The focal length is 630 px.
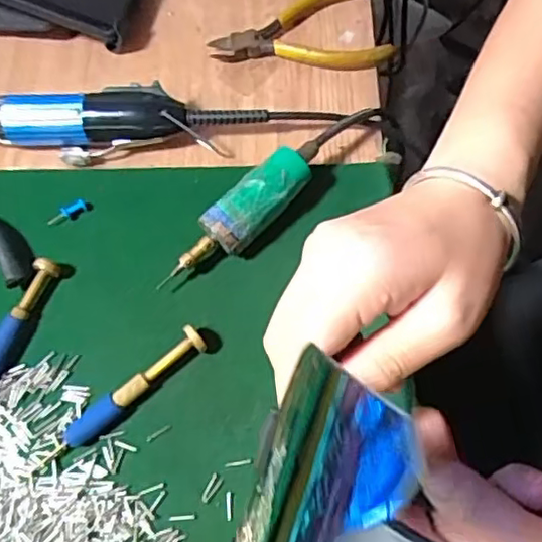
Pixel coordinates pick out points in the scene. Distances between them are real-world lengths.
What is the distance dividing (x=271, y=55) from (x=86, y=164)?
144mm

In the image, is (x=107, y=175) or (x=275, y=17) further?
(x=275, y=17)

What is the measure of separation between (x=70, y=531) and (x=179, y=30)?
32.6 centimetres

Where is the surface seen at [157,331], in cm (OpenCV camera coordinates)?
(-6.0, 3.2, 33.7)

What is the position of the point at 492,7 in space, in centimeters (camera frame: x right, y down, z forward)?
(43.9, -52.3, 119.5)

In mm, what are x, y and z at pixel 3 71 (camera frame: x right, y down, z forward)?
(-186, -140, 440)

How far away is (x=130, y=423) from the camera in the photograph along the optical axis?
0.32m

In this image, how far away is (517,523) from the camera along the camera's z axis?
215 mm

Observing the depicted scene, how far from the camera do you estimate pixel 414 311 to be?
21.5cm

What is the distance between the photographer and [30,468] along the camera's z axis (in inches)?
12.26

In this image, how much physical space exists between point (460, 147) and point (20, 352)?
244 mm

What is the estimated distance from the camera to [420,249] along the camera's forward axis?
8.19 inches

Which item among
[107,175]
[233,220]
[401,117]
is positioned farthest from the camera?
[401,117]

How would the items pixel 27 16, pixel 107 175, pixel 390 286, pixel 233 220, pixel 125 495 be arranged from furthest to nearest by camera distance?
pixel 27 16 → pixel 107 175 → pixel 233 220 → pixel 125 495 → pixel 390 286

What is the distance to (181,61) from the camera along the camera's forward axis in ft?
1.40

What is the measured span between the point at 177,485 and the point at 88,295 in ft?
0.38

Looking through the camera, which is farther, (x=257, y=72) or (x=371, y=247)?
(x=257, y=72)

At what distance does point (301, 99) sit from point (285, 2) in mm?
93

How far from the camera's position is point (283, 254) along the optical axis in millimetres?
354

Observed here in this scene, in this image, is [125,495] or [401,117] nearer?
[125,495]

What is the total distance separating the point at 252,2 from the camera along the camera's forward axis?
456 mm

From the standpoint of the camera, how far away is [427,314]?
21.3cm

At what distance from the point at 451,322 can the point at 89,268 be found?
0.22m
